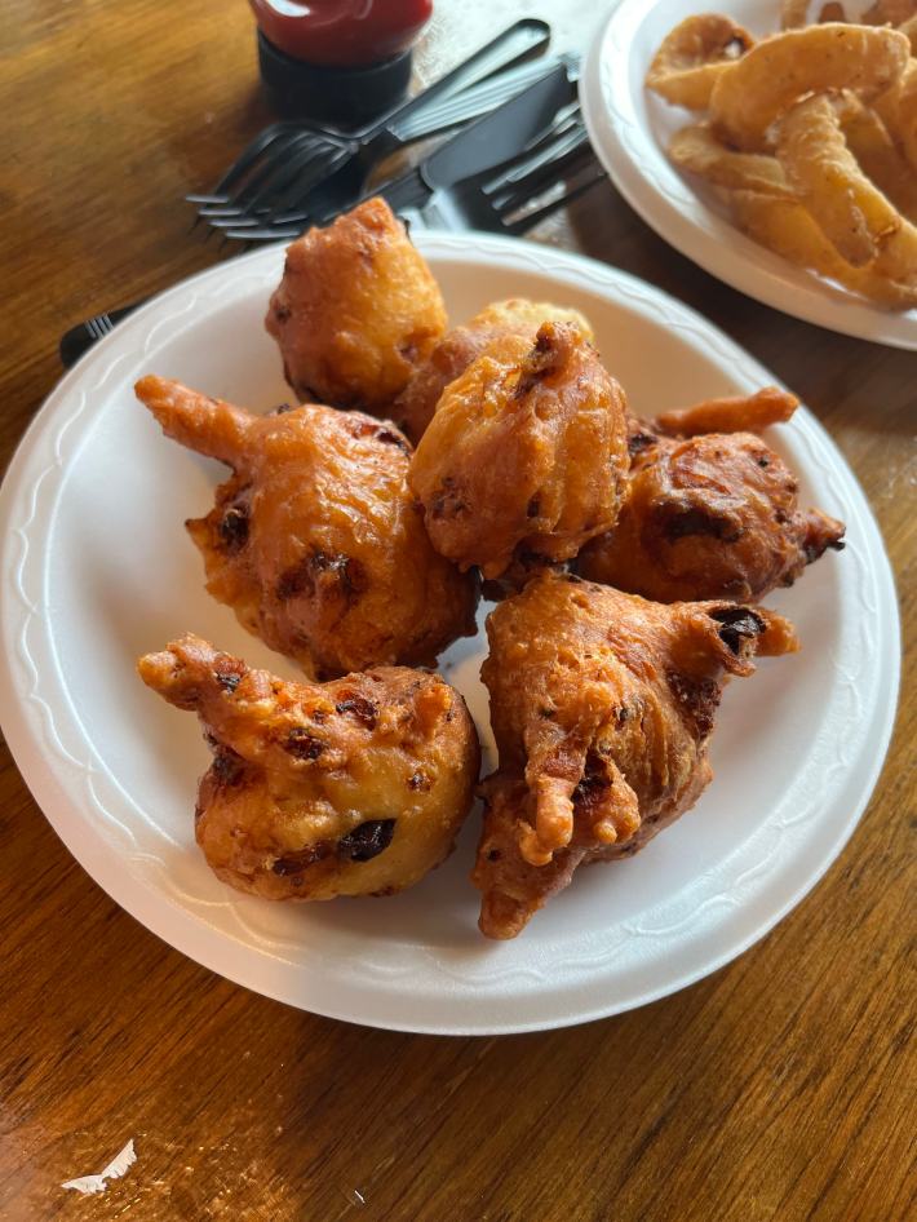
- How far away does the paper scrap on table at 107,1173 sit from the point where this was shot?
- 312 mm
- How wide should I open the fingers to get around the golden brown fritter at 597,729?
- 59 mm
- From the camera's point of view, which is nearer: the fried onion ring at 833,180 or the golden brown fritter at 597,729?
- the golden brown fritter
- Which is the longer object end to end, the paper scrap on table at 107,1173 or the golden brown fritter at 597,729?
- the golden brown fritter
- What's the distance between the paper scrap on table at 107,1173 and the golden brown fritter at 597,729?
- 154 mm
